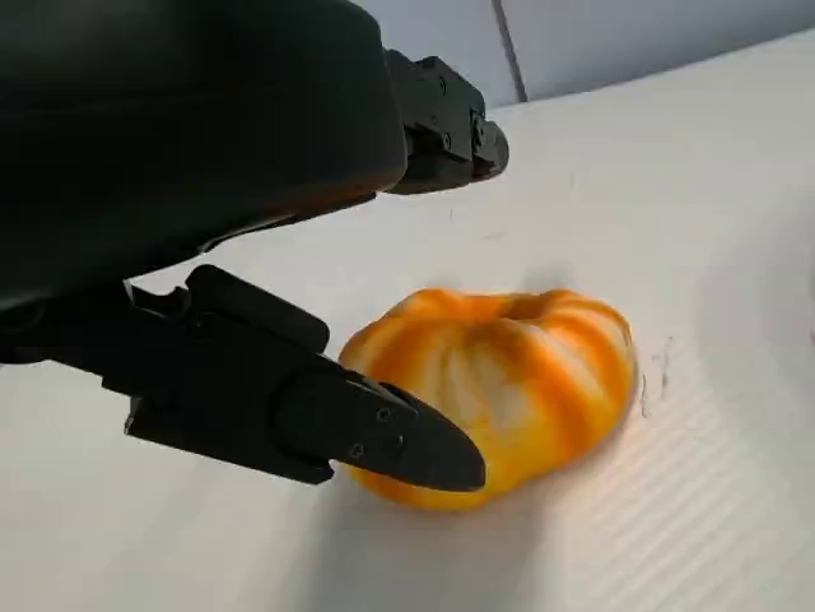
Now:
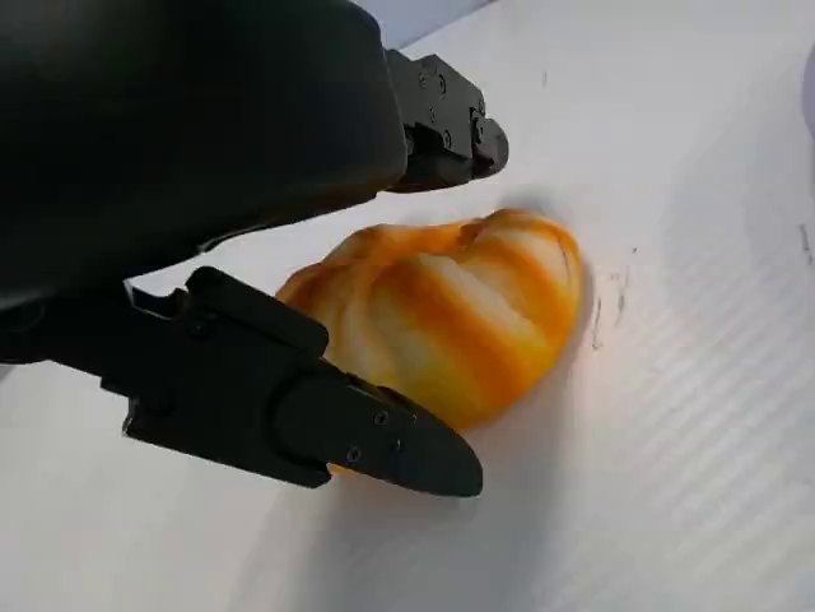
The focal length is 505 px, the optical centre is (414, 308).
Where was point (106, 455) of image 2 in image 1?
[115, 486]
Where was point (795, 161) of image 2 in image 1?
[790, 281]
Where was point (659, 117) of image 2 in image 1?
[673, 230]
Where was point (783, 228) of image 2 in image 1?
[787, 334]
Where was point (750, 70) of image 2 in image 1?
[746, 203]
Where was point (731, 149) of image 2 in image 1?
[737, 265]
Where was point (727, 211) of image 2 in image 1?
[740, 315]
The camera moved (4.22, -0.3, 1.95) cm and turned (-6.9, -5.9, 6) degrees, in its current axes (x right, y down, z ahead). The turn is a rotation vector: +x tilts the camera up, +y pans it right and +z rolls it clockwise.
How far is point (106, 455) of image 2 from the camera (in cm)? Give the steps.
Match in image 1: (115, 486)
Lens distortion: small
With the camera's turn undone = (115, 486) rotated by (6.9, 5.9, -6) degrees = (206, 438)
Disparity in x = 206 - 106 = 100 px
Pixels from centre = 206 - 414 = -208 px
Depth = (focal length * move right - pixels from centre * move ahead) / disparity = (505 * 4.22 - (-208) * 1.95) / 100 = (2131.1 - (-405.6)) / 100 = 2536.7 / 100 = 25.4 cm
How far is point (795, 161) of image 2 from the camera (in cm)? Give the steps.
Match in image 1: (790, 281)
Lens distortion: small
With the camera's turn undone = (790, 281) rotated by (6.9, 5.9, -6) degrees = (878, 167)
Disparity in x = 878 - 795 = 83 px
Pixels from centre = 878 - 414 = 464 px
Depth = (focal length * move right - pixels from centre * move ahead) / disparity = (505 * 4.22 - 464 * 1.95) / 83 = (2131.1 - 904.8) / 83 = 1226.3 / 83 = 14.8 cm
